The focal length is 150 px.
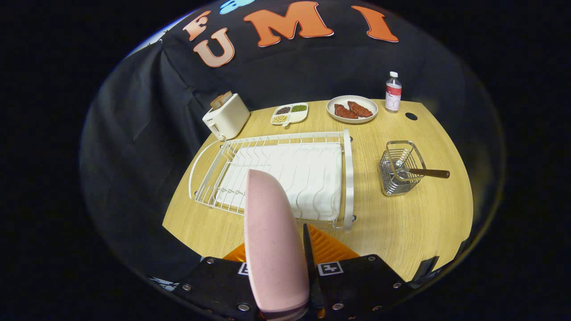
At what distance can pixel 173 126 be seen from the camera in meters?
0.73

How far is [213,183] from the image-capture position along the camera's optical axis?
464 mm

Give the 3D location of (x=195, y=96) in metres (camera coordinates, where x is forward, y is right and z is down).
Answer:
(0.735, -0.655, -0.558)

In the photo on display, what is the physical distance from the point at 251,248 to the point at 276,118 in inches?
22.95

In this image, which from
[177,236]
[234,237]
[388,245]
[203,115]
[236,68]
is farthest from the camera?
[203,115]

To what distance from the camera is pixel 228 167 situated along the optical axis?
0.49 metres

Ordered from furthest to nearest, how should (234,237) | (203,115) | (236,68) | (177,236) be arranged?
(203,115)
(236,68)
(177,236)
(234,237)

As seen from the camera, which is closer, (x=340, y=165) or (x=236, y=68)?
(x=340, y=165)

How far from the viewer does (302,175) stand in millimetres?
374

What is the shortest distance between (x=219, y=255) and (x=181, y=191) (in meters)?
0.39

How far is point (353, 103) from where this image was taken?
0.49 meters

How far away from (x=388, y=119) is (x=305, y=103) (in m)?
0.36

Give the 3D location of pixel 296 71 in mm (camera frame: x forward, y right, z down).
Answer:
(540, 29, -505)

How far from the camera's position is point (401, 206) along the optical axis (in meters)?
0.25

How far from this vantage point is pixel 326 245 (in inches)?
3.92

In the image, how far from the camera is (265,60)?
50.2 cm

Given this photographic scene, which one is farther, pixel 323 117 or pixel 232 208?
pixel 323 117

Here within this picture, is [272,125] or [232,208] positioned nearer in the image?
[232,208]

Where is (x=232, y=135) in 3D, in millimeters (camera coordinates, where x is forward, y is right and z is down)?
(575, -249, -152)

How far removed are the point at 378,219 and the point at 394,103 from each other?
1.517ft

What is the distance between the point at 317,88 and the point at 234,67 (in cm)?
45.8

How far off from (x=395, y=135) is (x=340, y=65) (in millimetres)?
416

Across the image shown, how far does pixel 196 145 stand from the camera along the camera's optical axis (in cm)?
91.5
